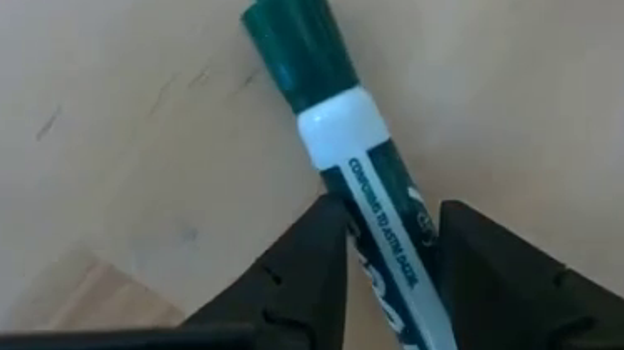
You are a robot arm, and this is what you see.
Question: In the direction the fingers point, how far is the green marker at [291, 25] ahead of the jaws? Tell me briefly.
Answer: About 0.011 m, forward only.

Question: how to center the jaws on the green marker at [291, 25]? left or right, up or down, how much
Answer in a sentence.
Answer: The offset is 0.022 m to the left and 0.038 m up.

